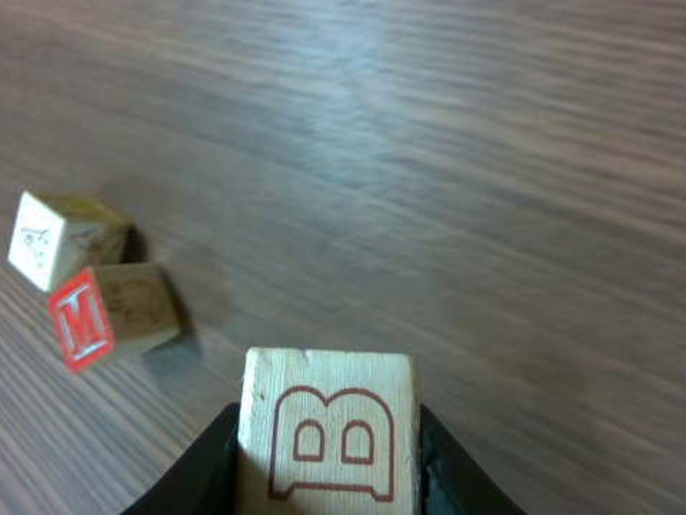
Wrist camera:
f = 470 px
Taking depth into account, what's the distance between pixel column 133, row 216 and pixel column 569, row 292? Approx. 6.4 in
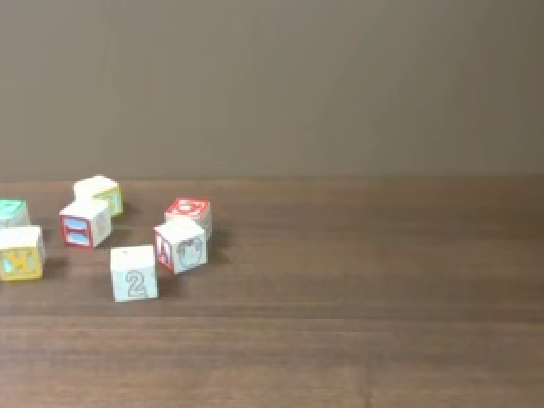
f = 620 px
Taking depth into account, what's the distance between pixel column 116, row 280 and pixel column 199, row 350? Approx. 3.3 in
